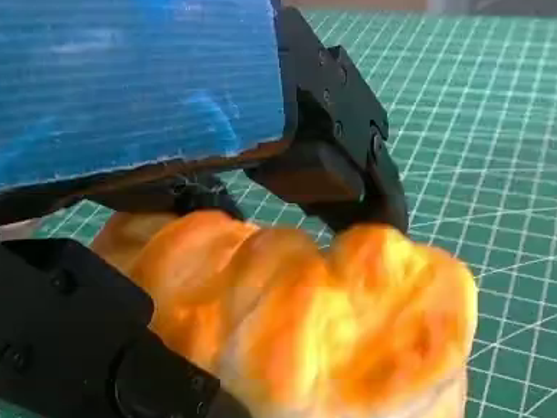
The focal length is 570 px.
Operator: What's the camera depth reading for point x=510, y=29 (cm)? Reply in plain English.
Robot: The range from the camera to point x=510, y=29 is 29.3 cm.
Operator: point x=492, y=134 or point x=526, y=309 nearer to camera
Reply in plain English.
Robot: Looking at point x=492, y=134 and point x=526, y=309, the camera sits closer to point x=526, y=309.
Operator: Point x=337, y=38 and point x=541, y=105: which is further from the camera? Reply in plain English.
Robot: When point x=337, y=38 and point x=541, y=105 are compared by camera distance, the farther is point x=337, y=38.
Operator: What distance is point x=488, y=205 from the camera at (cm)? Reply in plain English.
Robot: The picture puts point x=488, y=205 at a depth of 20.0 cm.
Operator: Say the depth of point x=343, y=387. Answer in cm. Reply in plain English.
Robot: Along the camera's viewing axis, point x=343, y=387 is 12.0 cm out.
